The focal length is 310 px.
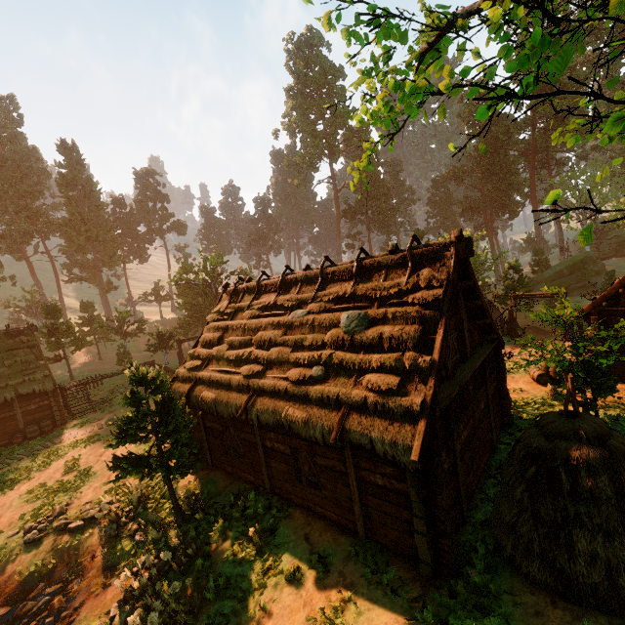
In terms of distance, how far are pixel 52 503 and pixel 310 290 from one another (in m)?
15.3

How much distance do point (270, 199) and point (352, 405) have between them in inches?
2661

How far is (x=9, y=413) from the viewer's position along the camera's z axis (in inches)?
853

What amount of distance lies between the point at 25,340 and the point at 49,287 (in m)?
67.3

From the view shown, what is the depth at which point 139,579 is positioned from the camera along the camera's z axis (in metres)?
9.44

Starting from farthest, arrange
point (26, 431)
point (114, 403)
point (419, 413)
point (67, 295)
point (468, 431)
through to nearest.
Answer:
point (67, 295) → point (114, 403) → point (26, 431) → point (468, 431) → point (419, 413)

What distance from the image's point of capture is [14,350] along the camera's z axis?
23.8 metres

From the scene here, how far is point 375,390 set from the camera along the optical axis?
782 cm

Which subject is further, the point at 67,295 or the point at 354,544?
the point at 67,295

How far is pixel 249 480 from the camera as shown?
12.3 m

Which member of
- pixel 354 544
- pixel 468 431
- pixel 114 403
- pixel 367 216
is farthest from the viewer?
pixel 367 216

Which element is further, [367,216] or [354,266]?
[367,216]

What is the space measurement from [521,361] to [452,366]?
1309 centimetres

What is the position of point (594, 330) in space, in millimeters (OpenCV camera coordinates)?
(13988, 897, 15516)

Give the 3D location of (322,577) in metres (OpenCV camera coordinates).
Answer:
(0.26, 6.63, 7.82)

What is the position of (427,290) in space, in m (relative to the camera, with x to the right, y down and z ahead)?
(3.27, -0.63, 8.90)

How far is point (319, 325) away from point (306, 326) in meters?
0.66

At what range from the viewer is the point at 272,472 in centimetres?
1111

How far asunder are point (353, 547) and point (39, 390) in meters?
25.6

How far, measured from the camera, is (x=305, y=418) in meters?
8.95

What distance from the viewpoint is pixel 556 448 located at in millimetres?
6273

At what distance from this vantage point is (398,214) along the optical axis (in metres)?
64.4

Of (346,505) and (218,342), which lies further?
(218,342)
